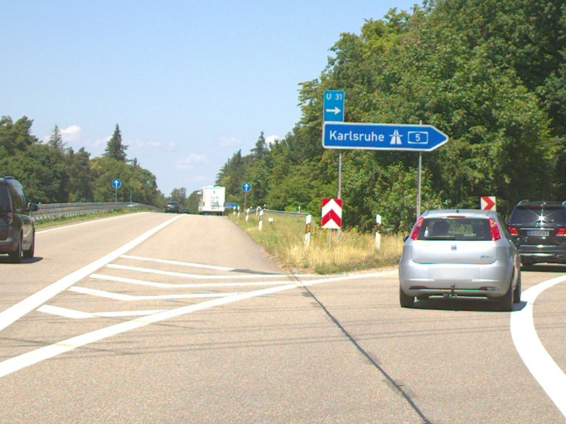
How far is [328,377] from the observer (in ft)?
51.8

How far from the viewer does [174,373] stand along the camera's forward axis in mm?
15851

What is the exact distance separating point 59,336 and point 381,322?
5.06 metres

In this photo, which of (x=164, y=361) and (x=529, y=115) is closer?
(x=164, y=361)

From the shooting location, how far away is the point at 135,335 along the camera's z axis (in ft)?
65.0

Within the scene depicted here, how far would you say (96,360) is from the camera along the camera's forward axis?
1678cm

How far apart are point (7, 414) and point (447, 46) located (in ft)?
207

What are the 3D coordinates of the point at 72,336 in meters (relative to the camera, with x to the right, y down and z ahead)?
(-2.23, 1.31, 19.47)

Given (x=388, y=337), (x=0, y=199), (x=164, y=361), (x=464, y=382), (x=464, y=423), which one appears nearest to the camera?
(x=464, y=423)

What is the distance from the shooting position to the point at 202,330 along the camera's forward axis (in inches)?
821

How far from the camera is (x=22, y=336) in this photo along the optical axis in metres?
19.4

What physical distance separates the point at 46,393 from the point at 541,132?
54.2m

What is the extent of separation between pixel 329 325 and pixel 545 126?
45588mm

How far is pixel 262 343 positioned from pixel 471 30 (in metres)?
57.9

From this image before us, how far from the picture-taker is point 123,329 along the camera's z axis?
20.6 m

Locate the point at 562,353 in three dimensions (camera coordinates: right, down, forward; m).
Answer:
(2.90, 1.46, 18.87)

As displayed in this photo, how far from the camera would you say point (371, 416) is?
13.0m

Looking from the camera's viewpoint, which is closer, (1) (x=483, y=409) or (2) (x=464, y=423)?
(2) (x=464, y=423)

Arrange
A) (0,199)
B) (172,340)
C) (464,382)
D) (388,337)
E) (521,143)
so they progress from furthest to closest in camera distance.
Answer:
(521,143)
(0,199)
(388,337)
(172,340)
(464,382)

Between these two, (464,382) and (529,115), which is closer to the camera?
(464,382)

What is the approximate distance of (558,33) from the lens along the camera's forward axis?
7468 cm

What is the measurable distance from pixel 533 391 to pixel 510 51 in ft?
195

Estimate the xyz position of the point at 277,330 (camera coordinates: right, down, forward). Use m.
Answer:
(-0.06, 1.37, 21.20)
